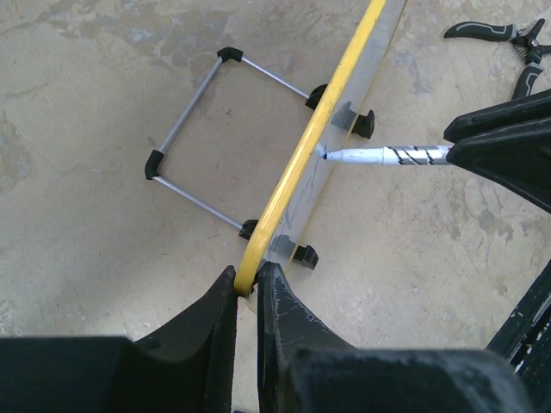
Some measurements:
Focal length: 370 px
- Determine whether the spot at pixel (x=231, y=102) is positioned farther from the camera than the spot at pixel (x=108, y=311). (Y/N)
- Y.
- what is distance of the spot at pixel (x=36, y=97) to the camera
- 316 mm.
- Please estimate how far the spot at pixel (x=231, y=102) lies from the spot at pixel (x=389, y=130).
- 171 mm.
- For the spot at pixel (x=467, y=215) and the spot at pixel (x=335, y=295), whose distance to the camera is larger?
- The spot at pixel (x=467, y=215).
